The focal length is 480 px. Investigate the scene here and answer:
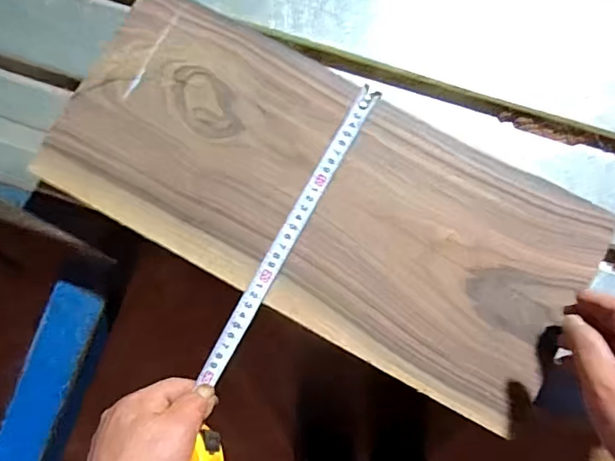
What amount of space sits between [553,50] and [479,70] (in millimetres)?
76

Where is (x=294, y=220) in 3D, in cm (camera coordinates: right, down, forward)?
(-1.1, -0.8, 43.7)

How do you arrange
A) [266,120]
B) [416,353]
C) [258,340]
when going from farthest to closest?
1. [258,340]
2. [266,120]
3. [416,353]

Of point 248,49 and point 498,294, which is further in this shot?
point 248,49

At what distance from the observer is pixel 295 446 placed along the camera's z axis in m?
1.14

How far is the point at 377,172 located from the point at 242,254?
0.14 m

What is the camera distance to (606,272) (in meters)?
0.45

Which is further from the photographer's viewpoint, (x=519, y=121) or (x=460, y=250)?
(x=519, y=121)

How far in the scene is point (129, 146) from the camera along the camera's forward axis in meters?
0.46

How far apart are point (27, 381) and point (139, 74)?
328 millimetres

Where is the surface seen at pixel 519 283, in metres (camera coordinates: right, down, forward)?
(0.187, 0.048, 0.417)

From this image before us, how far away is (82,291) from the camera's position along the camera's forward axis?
0.52 m

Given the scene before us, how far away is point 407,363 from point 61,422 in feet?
1.17

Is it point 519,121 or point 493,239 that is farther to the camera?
point 519,121

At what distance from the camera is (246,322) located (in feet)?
1.38

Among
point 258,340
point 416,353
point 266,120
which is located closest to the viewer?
point 416,353

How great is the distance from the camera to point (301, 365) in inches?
45.20

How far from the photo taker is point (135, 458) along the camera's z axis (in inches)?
12.77

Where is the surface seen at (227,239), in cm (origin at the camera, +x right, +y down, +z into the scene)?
(-7.1, 0.9, 43.7)

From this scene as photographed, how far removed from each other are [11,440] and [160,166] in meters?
0.32

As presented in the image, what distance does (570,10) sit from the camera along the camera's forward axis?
1.645 ft

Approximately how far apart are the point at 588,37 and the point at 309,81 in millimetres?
289

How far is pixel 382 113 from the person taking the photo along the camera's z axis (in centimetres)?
45.4
